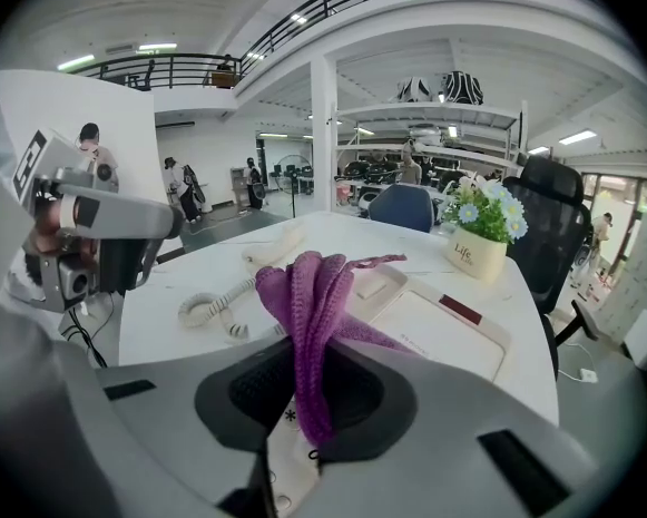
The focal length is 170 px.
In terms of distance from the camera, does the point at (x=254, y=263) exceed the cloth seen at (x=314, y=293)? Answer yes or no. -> yes
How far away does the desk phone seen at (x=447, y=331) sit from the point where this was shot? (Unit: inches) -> 4.4 in
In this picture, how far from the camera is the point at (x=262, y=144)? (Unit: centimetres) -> 411.5 cm
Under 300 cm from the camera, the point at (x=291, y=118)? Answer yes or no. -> no
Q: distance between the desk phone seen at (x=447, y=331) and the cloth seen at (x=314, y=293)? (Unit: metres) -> 0.109 m
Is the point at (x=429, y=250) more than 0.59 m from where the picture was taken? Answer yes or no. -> no
